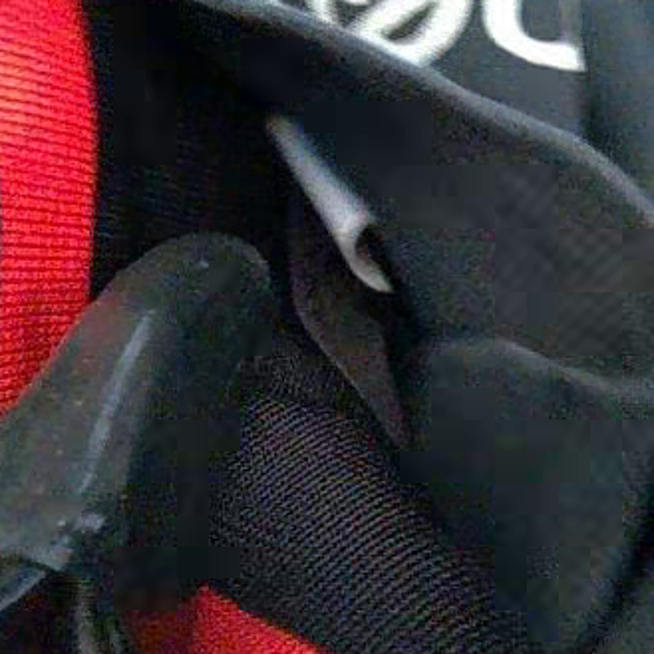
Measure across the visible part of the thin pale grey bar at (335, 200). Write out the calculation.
Real span ≈ 2.6 cm
Opposite edges: (286, 118), (390, 292)
Apparent span = sqrt((390 - 286)^2 + (292 - 118)^2) = 203 px
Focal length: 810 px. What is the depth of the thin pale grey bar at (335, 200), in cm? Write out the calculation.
Distance = focal length * real span / apparent span = 810 * 2.6 / 203 = 10.4 cm
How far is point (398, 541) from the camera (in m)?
0.097
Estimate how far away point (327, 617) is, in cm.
9.2
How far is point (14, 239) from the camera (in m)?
0.088
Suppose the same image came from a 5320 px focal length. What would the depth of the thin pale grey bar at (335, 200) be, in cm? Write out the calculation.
Distance = focal length * real span / apparent span = 5320 * 2.6 / 203 = 68.1 cm
